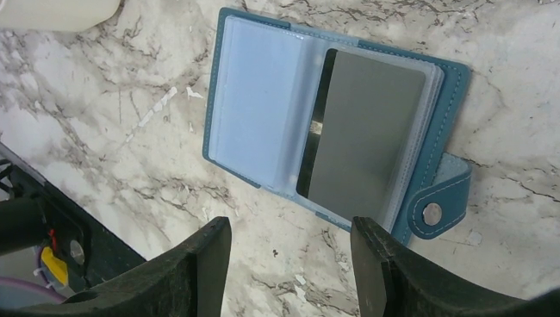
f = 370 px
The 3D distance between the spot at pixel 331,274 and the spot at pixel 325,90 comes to 114mm.
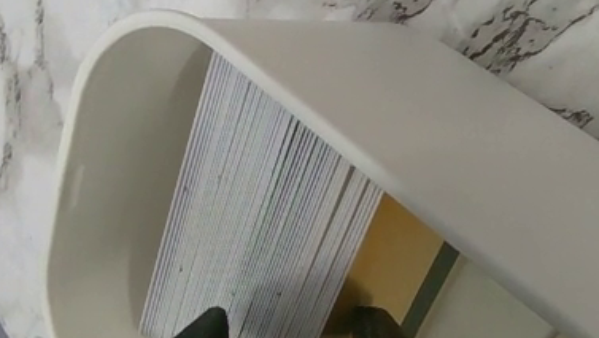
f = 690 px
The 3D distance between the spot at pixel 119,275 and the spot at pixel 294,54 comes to 77mm.
